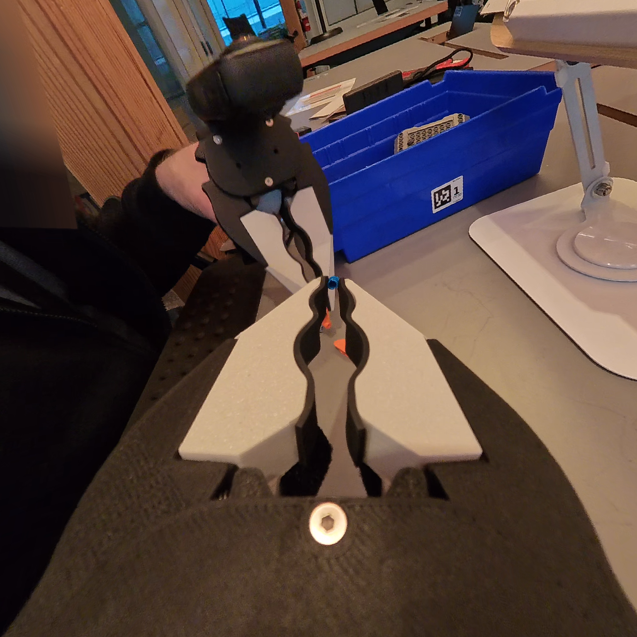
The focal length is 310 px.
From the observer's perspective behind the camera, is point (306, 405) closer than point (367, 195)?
Yes

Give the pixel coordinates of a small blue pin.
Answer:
[332, 282]

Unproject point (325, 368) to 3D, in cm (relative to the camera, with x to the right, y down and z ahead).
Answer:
(0.8, 4.4, 27.8)

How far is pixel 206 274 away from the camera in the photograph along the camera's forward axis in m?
0.430

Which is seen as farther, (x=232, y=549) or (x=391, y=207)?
(x=391, y=207)

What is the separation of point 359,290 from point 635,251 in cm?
26.9

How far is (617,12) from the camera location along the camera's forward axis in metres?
0.138

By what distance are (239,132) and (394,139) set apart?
341mm

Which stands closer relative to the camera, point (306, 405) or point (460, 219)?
point (306, 405)

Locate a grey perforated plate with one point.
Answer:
(430, 131)

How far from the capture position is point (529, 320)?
0.240 metres

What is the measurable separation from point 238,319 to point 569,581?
321 mm

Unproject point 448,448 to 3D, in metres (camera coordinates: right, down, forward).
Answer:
(0.027, 0.027, 0.065)

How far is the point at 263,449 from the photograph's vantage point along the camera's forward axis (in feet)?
0.218

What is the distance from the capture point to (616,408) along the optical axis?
0.594 feet

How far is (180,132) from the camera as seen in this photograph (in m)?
0.686

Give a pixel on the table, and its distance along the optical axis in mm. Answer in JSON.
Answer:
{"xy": [334, 395], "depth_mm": 256}

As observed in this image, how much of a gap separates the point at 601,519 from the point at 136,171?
0.769 metres

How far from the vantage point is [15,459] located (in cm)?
21.6

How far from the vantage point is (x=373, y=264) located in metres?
0.357
